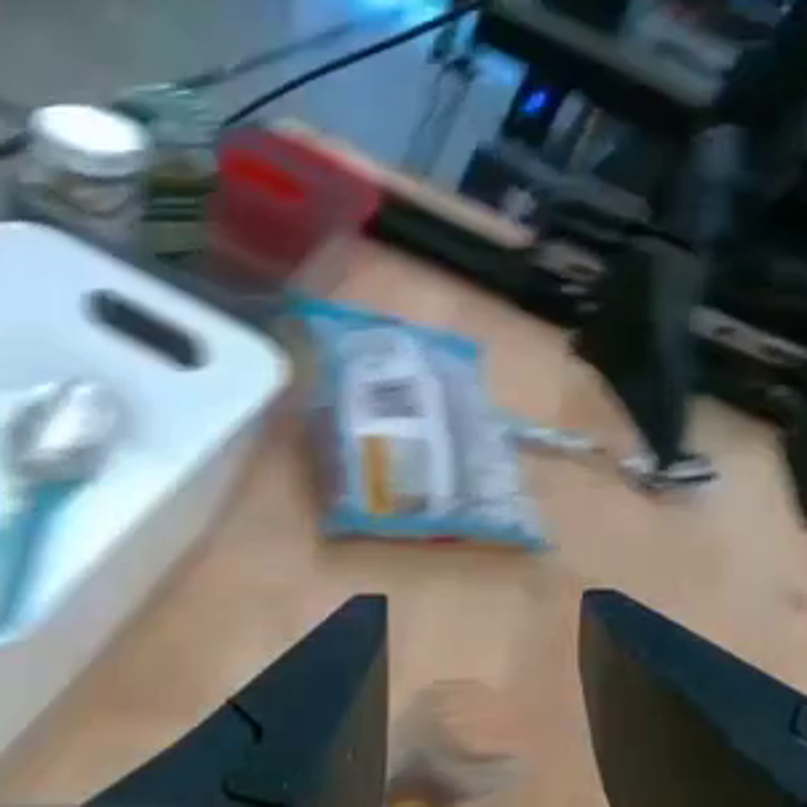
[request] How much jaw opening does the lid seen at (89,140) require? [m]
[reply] I'd put it at 0.049 metres.
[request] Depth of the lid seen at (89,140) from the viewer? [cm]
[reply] The depth is 37.4 centimetres.
